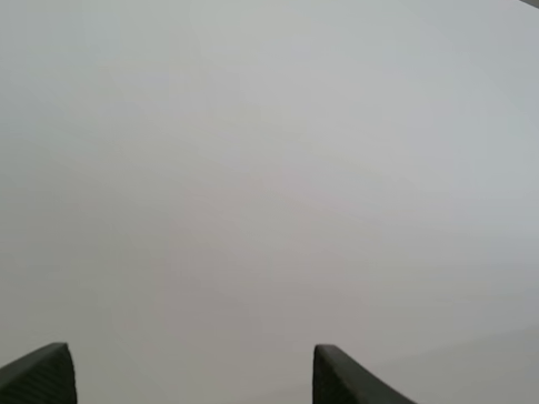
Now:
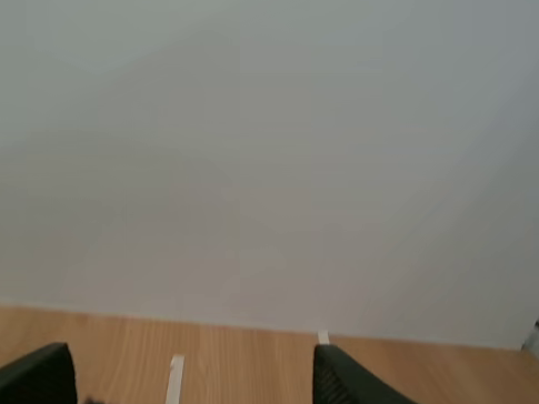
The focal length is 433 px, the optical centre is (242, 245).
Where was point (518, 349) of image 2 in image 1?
out of view
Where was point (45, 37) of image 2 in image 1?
hidden
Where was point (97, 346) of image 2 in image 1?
out of view
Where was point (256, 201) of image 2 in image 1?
out of view
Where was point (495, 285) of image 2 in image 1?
out of view
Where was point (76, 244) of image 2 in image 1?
out of view
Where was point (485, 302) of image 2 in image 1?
out of view
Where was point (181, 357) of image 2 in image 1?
out of view
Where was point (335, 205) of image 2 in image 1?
out of view
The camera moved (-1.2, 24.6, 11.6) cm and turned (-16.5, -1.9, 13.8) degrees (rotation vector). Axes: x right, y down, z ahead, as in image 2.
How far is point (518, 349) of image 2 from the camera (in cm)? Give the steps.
Same point in image 1: out of view, so can't triangulate
Estimated depth ≈ 52.9 cm
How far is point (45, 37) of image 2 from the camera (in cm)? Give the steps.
Same point in image 1: hidden, so can't triangulate
Estimated depth ≈ 35.2 cm
